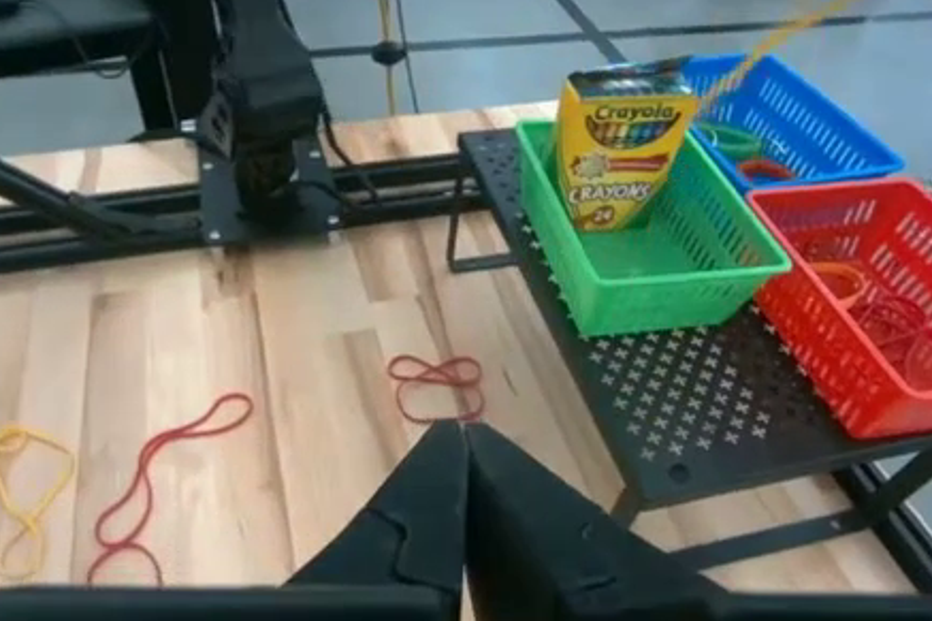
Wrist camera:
(1) Check whether the width of the yellow crayon box is under 0.04 m. Write 1 for yes and 0 for no.
Solution: 0
(2) Which of the yellow crayon box and the blue basket is at the greater distance from the camera?
Solution: The blue basket.
(3) In this picture, how far from the camera is the black perforated metal shelf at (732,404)?
Solution: 0.365 m.
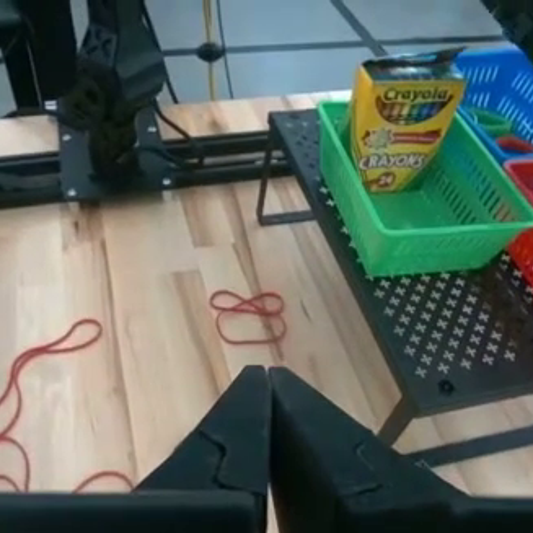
(4) Check whether the width of the upright crayon box is under 0.03 m. Write 1 for yes and 0 for no.
Solution: 0
(5) In this picture, how far from the camera is the upright crayon box?
Solution: 0.370 m.
